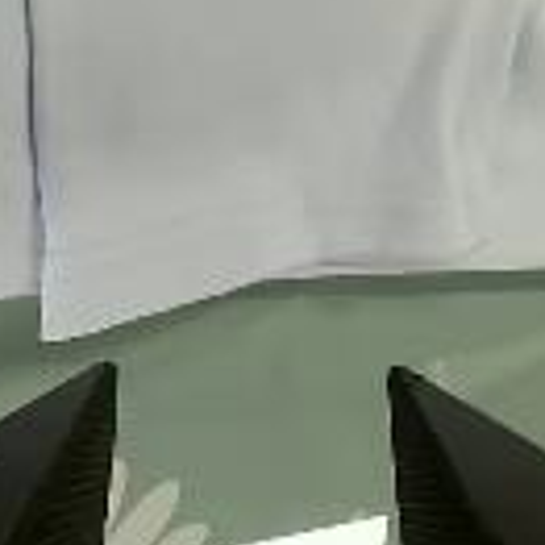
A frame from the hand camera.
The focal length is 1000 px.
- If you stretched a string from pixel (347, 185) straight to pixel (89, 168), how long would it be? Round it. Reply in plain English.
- About 4 in, straight-line.
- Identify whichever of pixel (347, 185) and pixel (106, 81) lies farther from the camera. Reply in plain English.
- Pixel (347, 185) sits farther back.
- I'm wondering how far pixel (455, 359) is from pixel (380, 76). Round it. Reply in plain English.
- They're about 4 in apart.
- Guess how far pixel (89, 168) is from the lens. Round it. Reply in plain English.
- The depth is 10 in.
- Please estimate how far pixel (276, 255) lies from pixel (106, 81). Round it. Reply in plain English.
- 3 in or so.
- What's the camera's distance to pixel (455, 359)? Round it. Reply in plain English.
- The depth is 15 in.
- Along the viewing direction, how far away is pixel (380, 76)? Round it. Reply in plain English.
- Approximately 13 in.
